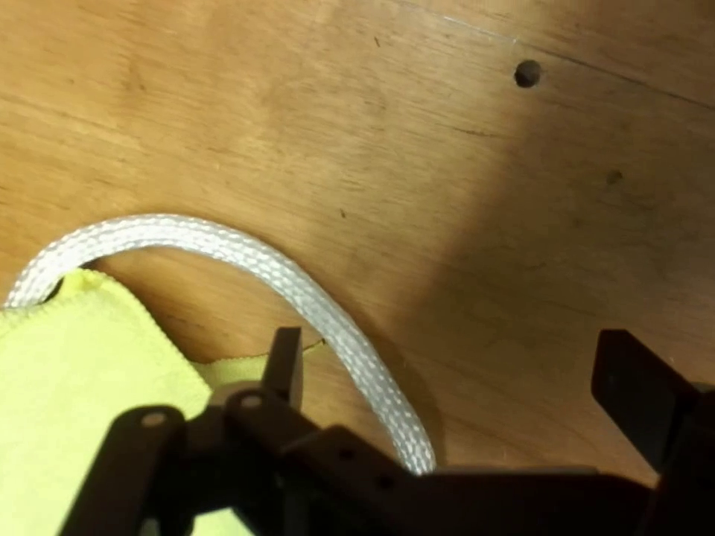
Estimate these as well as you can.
What distance separates point (143, 477) from the camera? (Unit: mm)
Approx. 90 mm.

What's the range from the camera to point (411, 138)? (Unit: mm)
Approx. 206 mm.

is the camera less than 500 mm away from point (536, 415)
Yep.

Range to point (464, 36)? (Unit: mm)
Approx. 198 mm.

How far back from the lens is point (167, 124)? (Unit: mm)
Approx. 213 mm.

depth from camera for point (531, 351)
(Unit: mm)
Approx. 216 mm.

